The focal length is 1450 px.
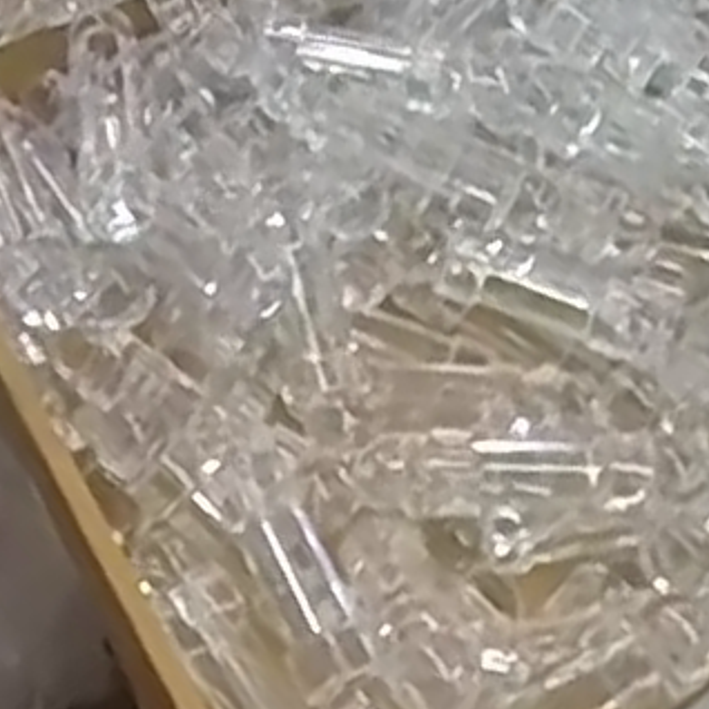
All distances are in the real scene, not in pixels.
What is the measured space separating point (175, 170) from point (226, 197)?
0.064 feet

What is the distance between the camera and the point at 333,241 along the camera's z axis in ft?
1.467

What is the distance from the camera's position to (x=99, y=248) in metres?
0.426

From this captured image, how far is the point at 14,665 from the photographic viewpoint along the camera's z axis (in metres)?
0.596

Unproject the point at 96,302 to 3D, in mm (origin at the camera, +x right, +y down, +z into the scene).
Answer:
(-76, -15, 427)

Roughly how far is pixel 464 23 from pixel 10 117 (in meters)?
0.151

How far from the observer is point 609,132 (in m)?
0.457

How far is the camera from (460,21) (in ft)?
1.548

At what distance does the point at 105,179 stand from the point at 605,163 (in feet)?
0.513

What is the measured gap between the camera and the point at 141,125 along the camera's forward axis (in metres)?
0.458

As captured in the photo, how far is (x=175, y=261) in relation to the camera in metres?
0.437

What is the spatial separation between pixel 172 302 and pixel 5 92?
97 millimetres

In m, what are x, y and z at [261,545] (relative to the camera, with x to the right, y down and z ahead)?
(-0.025, 0.050, 0.394)

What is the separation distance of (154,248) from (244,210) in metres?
0.031

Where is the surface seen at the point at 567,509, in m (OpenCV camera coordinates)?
(0.059, 0.043, 0.420)

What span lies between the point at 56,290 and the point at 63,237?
0.016 metres

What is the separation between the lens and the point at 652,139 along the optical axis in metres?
0.461

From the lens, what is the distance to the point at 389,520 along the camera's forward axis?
418 millimetres
